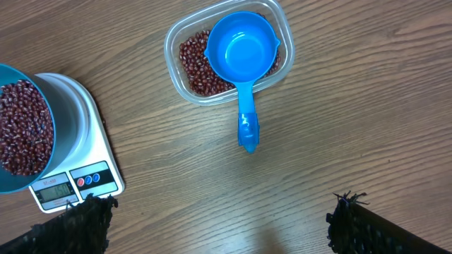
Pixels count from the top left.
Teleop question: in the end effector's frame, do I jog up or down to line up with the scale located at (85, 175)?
You'd move down.

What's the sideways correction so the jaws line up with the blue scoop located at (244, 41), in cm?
It's 2.6 centimetres right.

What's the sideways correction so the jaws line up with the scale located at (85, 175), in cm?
It's 22.8 centimetres left.

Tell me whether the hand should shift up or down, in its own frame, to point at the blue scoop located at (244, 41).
Move the gripper up.

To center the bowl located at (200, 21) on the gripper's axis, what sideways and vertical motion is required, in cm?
Go 3.3 centimetres left and 7.1 centimetres up.

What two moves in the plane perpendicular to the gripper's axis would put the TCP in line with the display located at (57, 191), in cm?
You'd move 28.1 centimetres left and 18.7 centimetres down.

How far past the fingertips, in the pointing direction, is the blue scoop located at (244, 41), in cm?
About 27.0 centimetres along the axis.

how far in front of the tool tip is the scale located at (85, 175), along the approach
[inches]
Estimated 9.1 inches.

